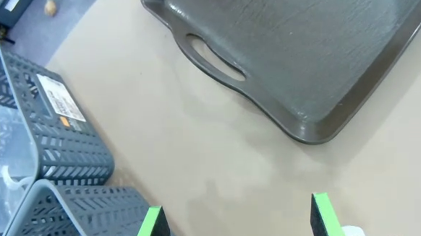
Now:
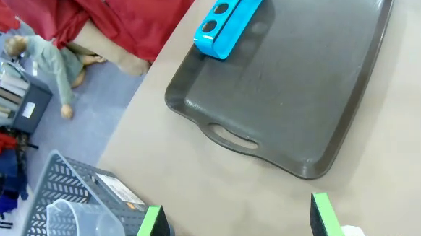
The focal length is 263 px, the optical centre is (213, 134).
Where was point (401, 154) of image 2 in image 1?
[419, 147]
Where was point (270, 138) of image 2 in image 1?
[264, 73]
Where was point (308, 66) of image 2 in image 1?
out of view
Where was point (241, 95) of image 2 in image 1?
[240, 9]
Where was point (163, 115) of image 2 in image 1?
[134, 15]
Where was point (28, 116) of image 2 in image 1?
[11, 9]
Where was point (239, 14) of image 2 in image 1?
out of view
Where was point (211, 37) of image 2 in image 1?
out of view
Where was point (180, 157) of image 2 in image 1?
[142, 70]
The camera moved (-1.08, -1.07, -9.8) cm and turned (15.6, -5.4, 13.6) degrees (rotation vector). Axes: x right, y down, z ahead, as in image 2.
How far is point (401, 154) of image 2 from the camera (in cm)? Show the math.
Same point in image 1: (419, 147)
Lens distortion: too large to triangulate
Depth ≈ 28.7 cm
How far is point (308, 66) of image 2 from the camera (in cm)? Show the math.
Same point in image 1: out of view, so can't triangulate
Depth ≈ 37.0 cm
